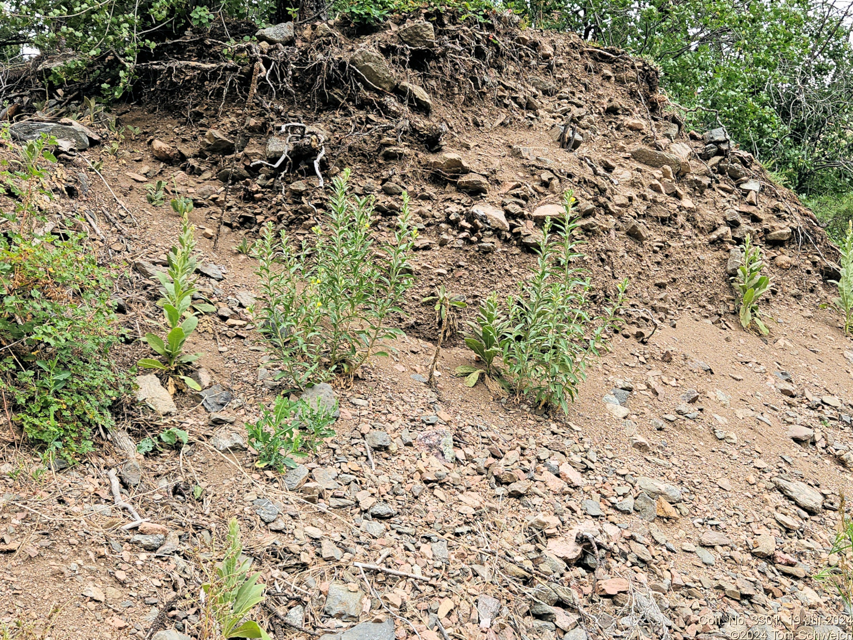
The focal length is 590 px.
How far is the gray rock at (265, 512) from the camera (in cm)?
274.4
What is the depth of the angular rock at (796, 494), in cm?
377.9
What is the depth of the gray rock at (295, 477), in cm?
297.3
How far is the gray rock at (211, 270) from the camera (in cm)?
448.0
